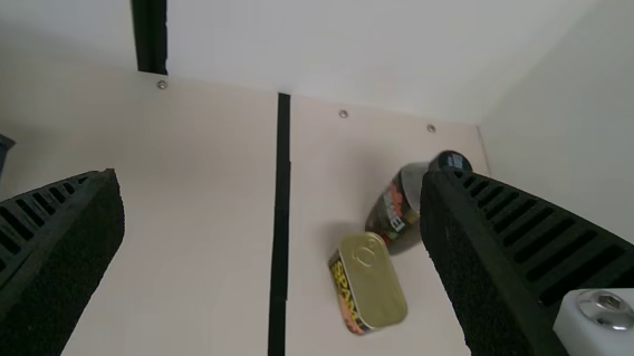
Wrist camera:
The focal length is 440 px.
Prompt: How broad is the tin at (370, 284)? Give it in m. Return JSON.
Response: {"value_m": 0.066}

Prompt: So how long's the tin at (370, 284)? Give it in m. Return JSON.
Response: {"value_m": 0.100}

Prompt: So how far away from us is the tin at (370, 284) in this picture? Give it in m. Return JSON.
Response: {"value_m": 0.458}

Prompt: The tin at (370, 284) from the bottle at (394, 209), distance? Give it in m. Return JSON.
Response: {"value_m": 0.082}

